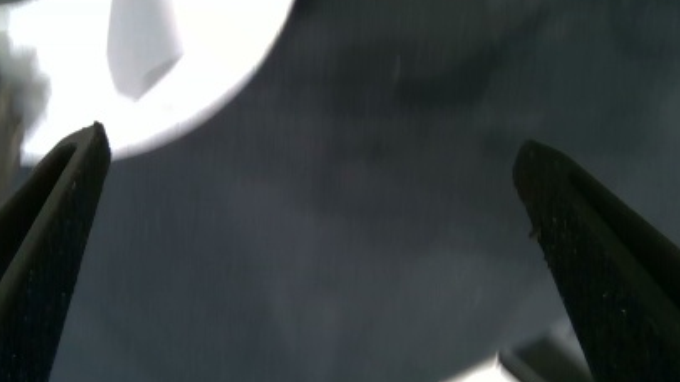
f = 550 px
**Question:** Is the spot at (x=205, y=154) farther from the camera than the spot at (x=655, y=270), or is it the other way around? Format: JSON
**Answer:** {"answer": "spot at (x=205, y=154)"}

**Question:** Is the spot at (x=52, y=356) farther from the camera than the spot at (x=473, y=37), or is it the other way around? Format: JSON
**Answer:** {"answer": "spot at (x=473, y=37)"}

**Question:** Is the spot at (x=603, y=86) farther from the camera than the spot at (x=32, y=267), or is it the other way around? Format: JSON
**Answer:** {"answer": "spot at (x=603, y=86)"}

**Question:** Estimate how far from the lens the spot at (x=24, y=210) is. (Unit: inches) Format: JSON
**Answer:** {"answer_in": 3.5}

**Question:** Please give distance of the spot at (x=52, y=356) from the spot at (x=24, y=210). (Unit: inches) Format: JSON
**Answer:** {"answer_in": 1.0}

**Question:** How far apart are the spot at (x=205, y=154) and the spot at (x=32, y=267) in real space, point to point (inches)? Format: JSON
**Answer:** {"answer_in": 3.0}

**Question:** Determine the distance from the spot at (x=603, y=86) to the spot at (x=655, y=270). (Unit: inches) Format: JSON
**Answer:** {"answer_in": 2.7}

